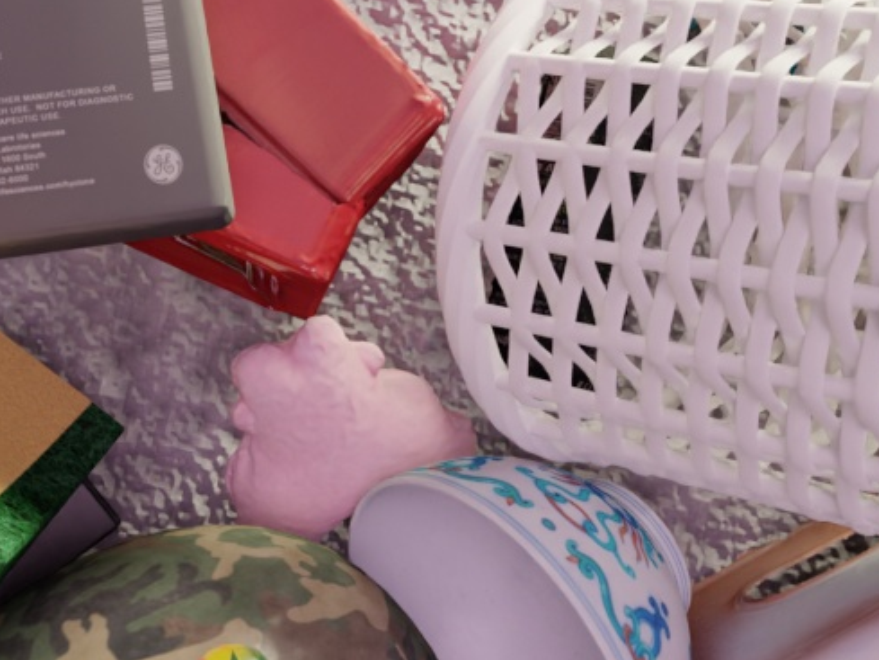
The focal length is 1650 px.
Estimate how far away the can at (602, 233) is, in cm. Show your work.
Edge pixels: (647, 55), (573, 387)
Real size ≈ 13.0 cm
Size in the image = √((647 - 573)² + (387 - 55)²) = 340 px
Depth = focal length × real size / size in the image = 1650 × 13.0 / 340 = 63.1 cm
